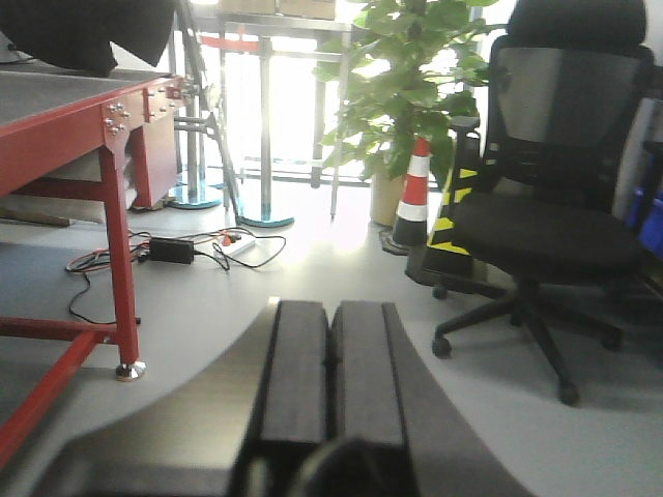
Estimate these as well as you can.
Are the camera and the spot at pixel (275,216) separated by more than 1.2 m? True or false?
True.
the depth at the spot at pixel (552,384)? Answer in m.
Around 1.49 m.
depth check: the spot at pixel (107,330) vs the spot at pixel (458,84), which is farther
The spot at pixel (458,84).
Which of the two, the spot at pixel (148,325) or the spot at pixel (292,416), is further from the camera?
The spot at pixel (148,325).
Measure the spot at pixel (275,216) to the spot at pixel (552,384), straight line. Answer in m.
Around 1.46 m.
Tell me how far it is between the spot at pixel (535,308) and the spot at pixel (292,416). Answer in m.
Around 1.67 m.
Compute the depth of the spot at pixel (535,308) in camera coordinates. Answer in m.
Around 1.59 m.
